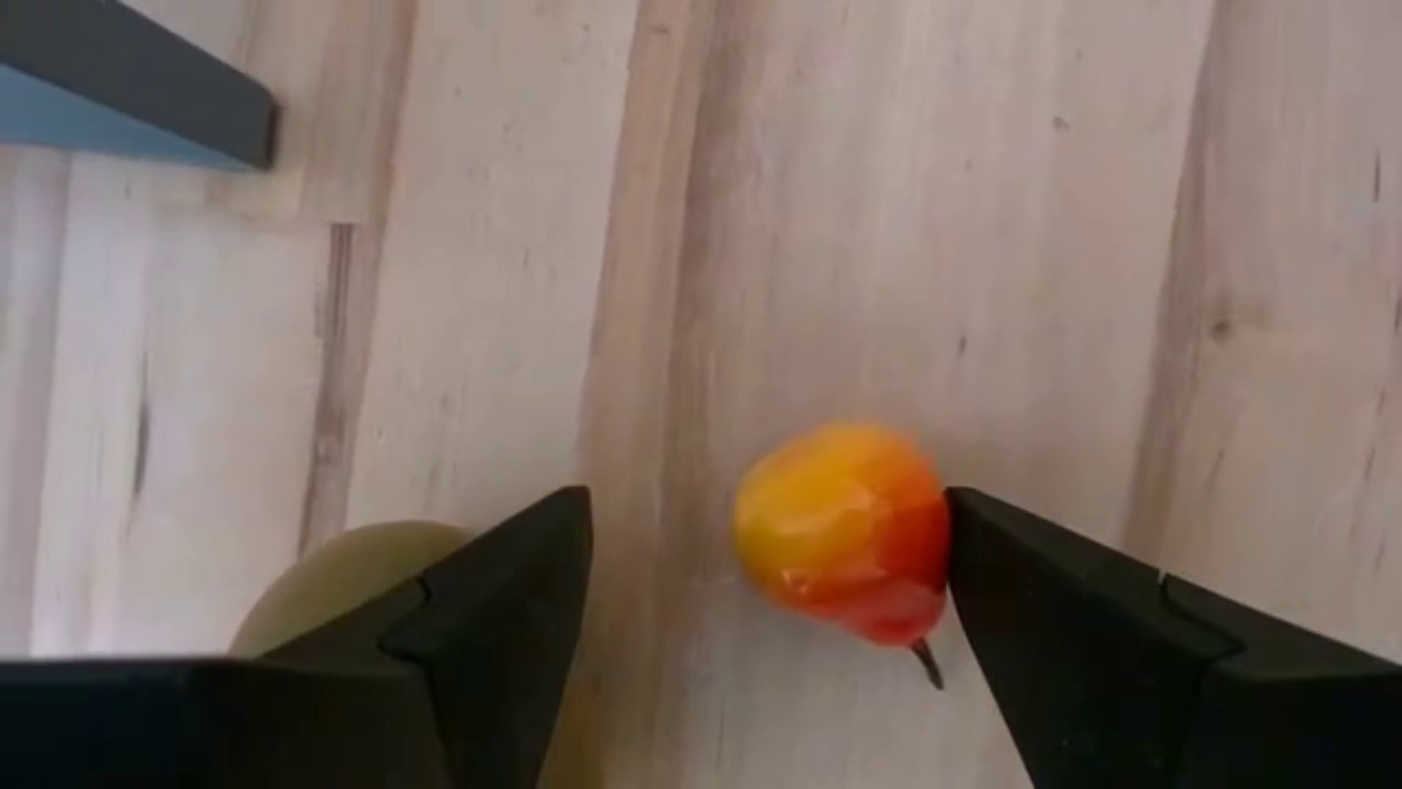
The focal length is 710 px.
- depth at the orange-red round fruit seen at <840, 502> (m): 0.10
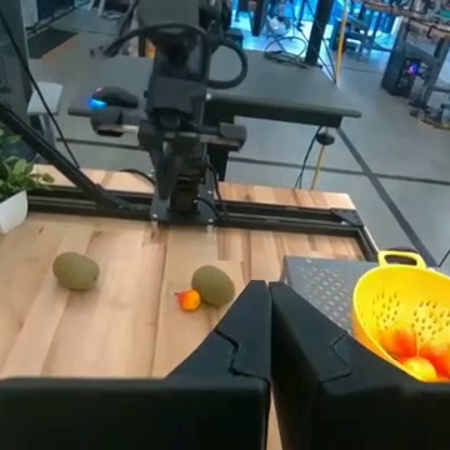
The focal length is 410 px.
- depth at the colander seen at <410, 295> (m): 0.43
